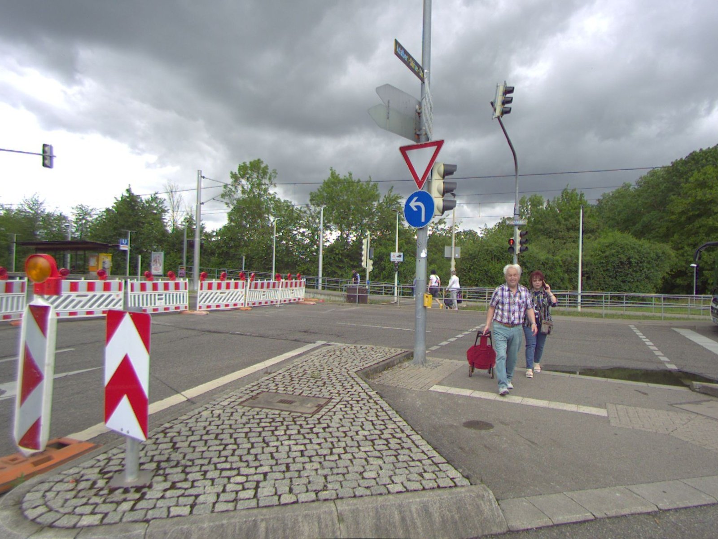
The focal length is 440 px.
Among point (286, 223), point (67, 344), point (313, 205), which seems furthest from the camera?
point (313, 205)

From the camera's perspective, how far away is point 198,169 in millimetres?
26957

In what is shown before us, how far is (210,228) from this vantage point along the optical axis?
48.7 meters

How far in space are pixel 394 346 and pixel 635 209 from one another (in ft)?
238

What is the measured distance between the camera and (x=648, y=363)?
7699 millimetres

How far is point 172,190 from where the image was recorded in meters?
52.2

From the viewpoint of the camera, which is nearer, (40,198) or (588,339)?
(588,339)

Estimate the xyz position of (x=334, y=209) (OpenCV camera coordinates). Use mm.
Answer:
(-2134, -5063, 39339)

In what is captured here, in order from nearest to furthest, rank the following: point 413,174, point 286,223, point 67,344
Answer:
point 413,174 < point 67,344 < point 286,223

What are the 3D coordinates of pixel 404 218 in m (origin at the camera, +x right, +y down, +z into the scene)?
(0.74, -0.81, 7.28)

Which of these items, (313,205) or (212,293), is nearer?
(212,293)

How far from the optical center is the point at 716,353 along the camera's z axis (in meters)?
8.62

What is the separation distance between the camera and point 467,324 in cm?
1267

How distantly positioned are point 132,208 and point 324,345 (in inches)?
2035

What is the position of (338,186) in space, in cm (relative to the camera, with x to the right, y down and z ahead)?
(-188, -727, 4031)

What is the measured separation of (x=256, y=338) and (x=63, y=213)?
207ft

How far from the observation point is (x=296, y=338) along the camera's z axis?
9.41 meters

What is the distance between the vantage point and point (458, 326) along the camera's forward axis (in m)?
12.2

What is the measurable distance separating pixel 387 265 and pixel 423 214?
99.1ft

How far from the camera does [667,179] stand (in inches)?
2247

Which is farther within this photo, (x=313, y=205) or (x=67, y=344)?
(x=313, y=205)

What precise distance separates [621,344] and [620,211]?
6514cm

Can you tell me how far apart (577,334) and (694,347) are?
243 centimetres
